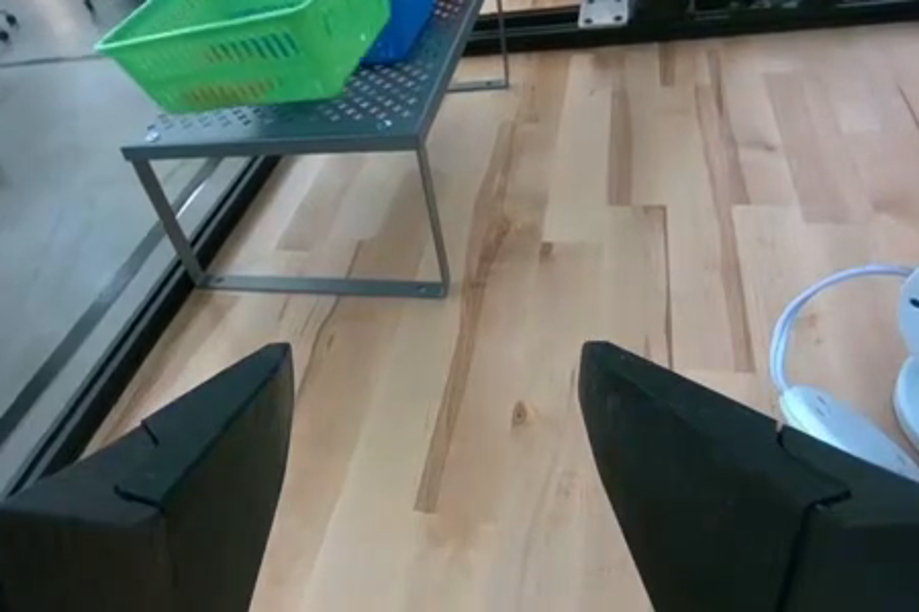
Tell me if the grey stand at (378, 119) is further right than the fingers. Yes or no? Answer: No
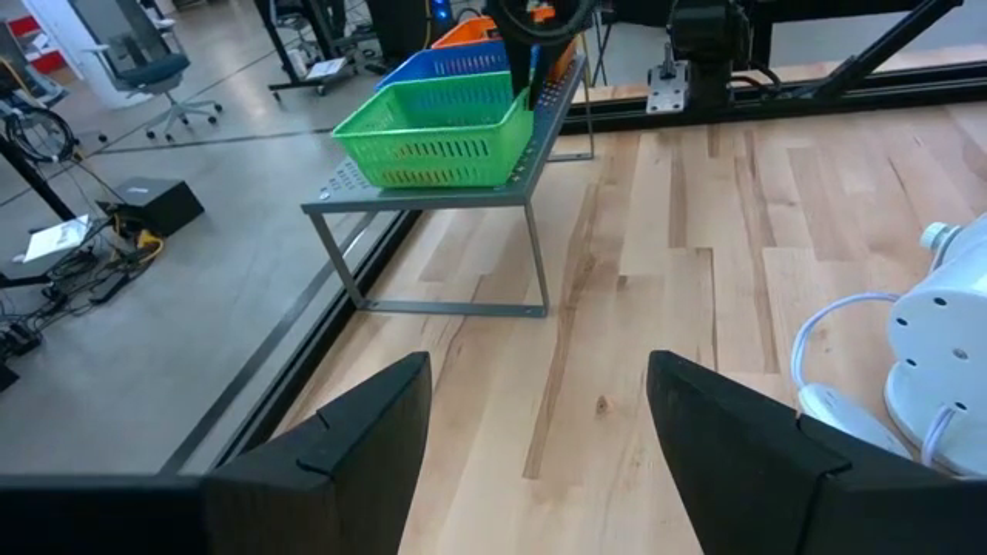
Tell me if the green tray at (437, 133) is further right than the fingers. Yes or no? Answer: No
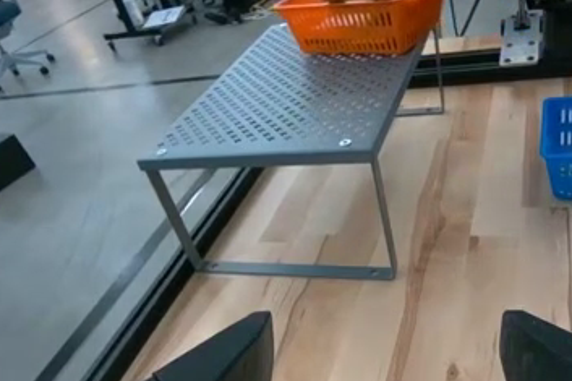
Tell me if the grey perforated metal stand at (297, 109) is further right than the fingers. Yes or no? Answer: No
